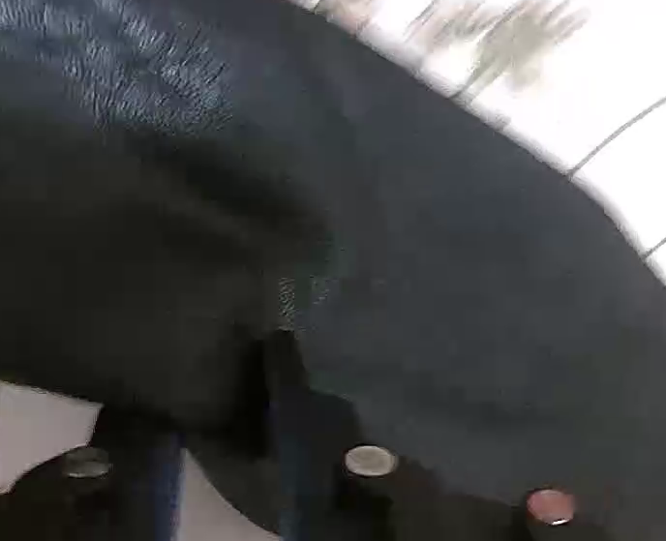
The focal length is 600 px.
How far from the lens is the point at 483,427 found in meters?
0.174

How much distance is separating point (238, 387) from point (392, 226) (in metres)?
0.057

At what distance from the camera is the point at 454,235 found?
0.157 metres

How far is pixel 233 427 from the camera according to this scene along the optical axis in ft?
0.380

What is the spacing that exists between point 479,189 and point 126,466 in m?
0.116

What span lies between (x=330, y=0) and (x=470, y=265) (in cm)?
7.9

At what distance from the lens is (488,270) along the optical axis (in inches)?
6.50

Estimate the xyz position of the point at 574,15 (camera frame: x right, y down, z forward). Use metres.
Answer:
(0.084, -0.080, 0.172)

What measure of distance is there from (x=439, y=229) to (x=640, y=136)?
100 mm

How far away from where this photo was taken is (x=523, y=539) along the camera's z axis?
2.86 inches

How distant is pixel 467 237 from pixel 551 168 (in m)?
0.039

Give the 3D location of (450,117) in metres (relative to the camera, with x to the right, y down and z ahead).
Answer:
(0.032, -0.039, 0.151)

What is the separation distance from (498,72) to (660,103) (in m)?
0.092

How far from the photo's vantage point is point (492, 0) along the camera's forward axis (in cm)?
15.5

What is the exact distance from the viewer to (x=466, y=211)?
158 mm

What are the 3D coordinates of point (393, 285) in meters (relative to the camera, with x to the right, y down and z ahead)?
(0.015, 0.004, 0.150)

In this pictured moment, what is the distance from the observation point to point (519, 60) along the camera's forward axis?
6.33 inches

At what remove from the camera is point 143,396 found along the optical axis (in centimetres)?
10.6
